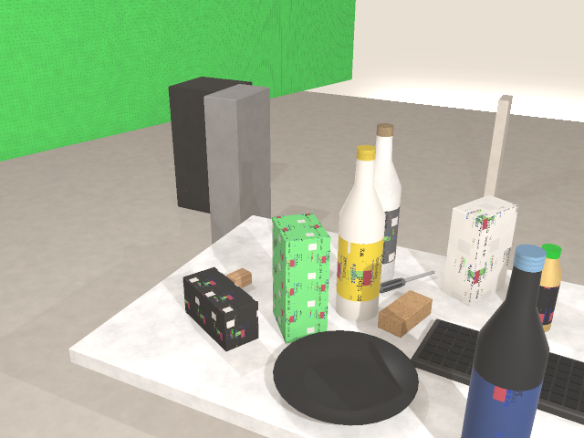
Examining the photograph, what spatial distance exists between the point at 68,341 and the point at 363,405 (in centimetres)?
152.0

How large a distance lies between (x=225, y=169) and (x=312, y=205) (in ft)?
2.934

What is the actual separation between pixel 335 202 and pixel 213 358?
92.24 inches

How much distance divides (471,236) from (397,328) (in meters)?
0.210

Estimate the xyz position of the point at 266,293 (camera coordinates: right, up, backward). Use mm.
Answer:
(-47, -139, -1100)

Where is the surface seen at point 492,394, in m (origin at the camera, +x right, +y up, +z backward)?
(0.221, -0.194, -0.650)

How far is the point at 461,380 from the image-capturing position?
0.869 m

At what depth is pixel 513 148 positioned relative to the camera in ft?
13.551

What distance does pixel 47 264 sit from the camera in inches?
100.78

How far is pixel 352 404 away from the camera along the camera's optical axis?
82.5 centimetres

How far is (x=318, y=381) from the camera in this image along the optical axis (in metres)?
0.868

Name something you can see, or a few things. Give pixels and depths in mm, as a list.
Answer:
- box (300, 275): 912 mm

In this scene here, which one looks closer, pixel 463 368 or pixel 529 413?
pixel 529 413

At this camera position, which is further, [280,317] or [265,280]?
[265,280]

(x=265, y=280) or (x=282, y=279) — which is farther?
(x=265, y=280)

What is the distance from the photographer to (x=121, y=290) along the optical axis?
93.07 inches

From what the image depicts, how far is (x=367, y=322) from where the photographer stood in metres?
1.015

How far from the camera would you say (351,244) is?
3.155 ft
